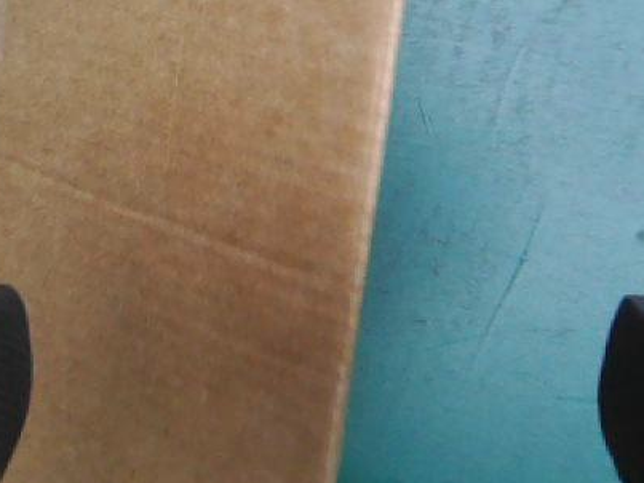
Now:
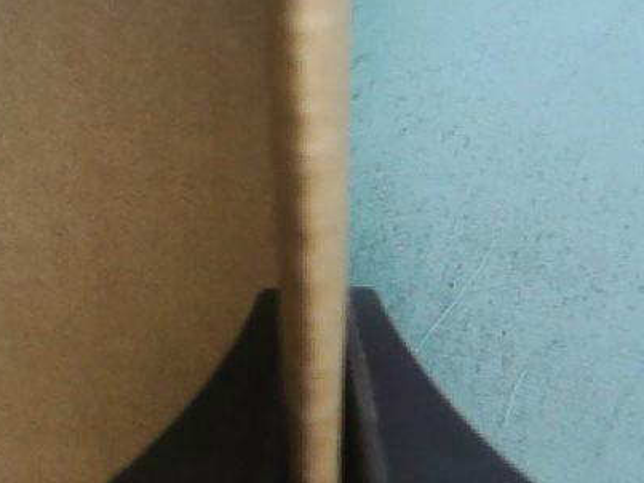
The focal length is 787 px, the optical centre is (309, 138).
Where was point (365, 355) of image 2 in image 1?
on the gripper
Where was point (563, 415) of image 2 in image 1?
[581, 100]
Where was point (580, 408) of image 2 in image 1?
[606, 88]
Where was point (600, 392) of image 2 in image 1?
[634, 63]
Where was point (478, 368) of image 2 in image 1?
[459, 51]
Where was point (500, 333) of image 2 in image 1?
out of view
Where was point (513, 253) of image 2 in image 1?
out of view
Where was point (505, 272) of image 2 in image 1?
out of view
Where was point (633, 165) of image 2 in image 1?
out of view
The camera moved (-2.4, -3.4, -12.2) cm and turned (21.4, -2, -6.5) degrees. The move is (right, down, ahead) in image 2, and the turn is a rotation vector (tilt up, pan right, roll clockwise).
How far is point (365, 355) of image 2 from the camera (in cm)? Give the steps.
Same point in image 1: it moves with the camera, so can't triangulate
Depth by eye: about 9.9 cm
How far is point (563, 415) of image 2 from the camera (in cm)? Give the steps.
Same point in image 1: (581, 100)
Lens distortion: small
Without the rotation = (581, 100) rotated by (-21.4, 2, 6.5) degrees = (616, 441)
Disparity in x = 616 - 563 = 53 px
Pixels from centre = 616 - 309 = 307 px
Depth = (focal length * move right - pixels from centre * move ahead) / disparity = (787 * (-2.4) - 307 * (-12.2)) / 53 = (-1888.8 - (-3745.4)) / 53 = 1856.6 / 53 = 35.0 cm
